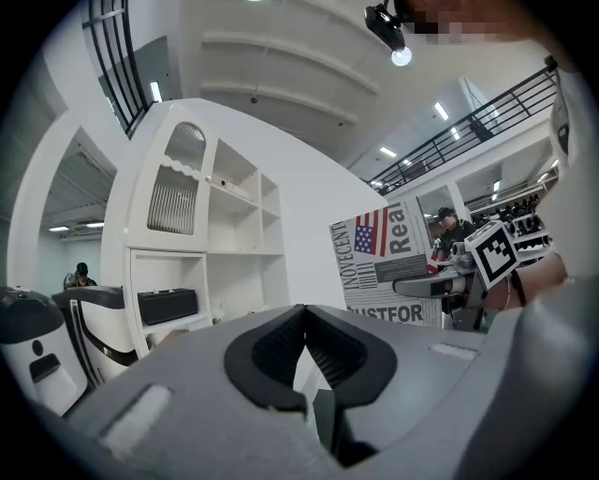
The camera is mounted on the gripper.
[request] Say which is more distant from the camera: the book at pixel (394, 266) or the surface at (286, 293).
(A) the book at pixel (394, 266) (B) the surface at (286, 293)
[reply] B
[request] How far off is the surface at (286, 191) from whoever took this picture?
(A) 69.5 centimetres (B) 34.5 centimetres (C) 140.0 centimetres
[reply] C
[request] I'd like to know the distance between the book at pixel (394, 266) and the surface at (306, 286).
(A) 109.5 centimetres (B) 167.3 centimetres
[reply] A
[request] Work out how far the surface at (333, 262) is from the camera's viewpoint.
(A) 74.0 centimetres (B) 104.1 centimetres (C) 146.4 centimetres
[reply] C
